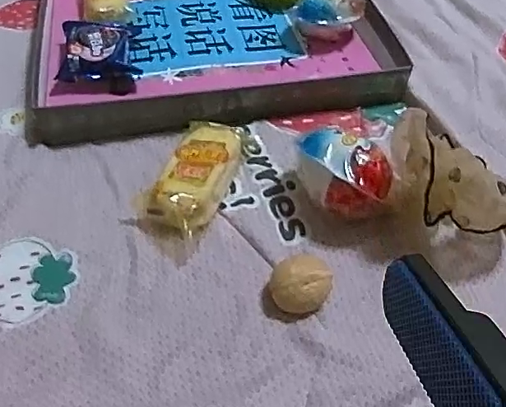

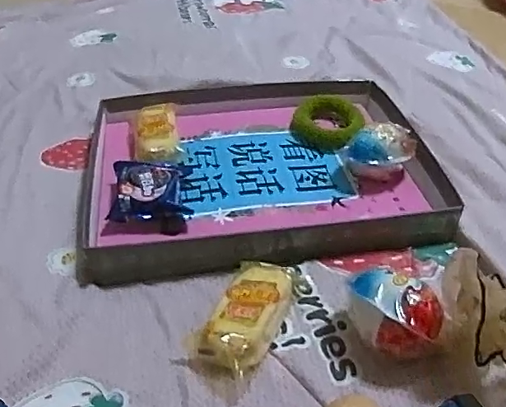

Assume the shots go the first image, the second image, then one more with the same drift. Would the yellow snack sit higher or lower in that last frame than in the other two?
lower

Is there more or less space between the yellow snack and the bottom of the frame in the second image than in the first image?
less

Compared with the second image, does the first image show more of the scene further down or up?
down

